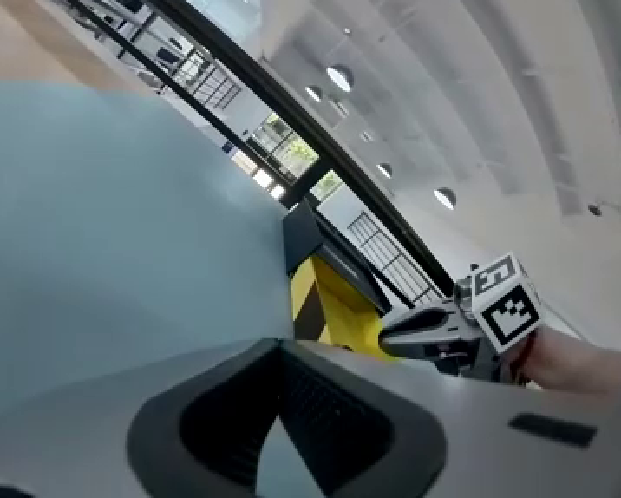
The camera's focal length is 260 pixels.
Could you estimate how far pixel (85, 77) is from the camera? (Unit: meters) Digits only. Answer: 0.30
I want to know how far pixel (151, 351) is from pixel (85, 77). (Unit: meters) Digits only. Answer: 0.49
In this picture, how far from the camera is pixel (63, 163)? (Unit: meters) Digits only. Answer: 0.17
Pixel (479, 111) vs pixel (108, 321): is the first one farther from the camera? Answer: Yes
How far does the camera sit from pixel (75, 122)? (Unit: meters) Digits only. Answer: 0.22
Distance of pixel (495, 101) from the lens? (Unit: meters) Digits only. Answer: 3.30
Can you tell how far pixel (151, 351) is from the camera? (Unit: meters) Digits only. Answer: 0.15
